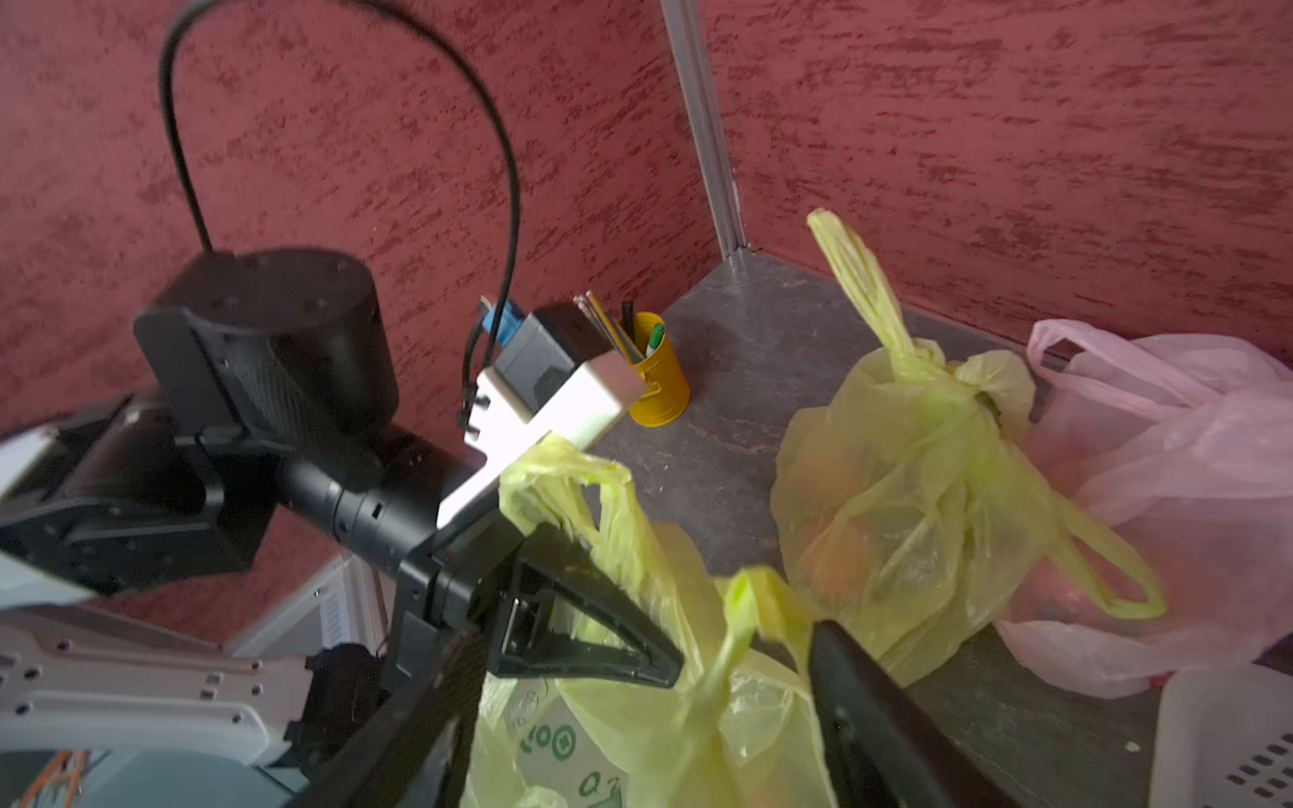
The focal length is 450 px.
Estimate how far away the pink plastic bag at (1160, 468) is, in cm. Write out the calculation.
Real size ≈ 21.7 cm
Opposite edges: (1137, 691), (1175, 335)
Size in the image = √((1175 - 1137)² + (691 - 335)²) = 358 px
Distance = focal length × real size / size in the image = 450 × 21.7 / 358 = 27.3 cm
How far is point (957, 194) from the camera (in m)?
0.482
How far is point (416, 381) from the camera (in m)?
0.642
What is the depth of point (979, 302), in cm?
54.3
